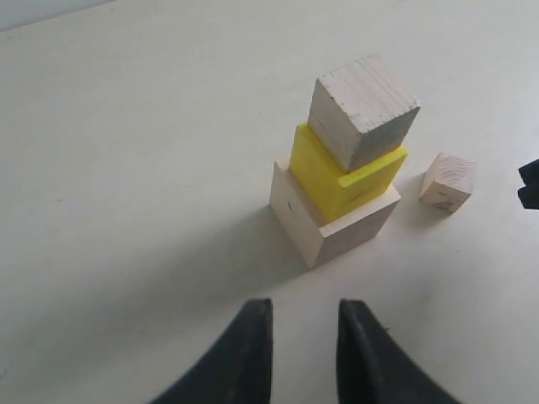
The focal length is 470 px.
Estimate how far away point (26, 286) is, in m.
0.405
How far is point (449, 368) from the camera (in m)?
0.415
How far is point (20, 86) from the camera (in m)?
0.501
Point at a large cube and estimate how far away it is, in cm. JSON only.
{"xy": [361, 112], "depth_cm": 29.2}
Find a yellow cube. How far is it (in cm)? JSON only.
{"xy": [336, 191], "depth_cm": 33.6}
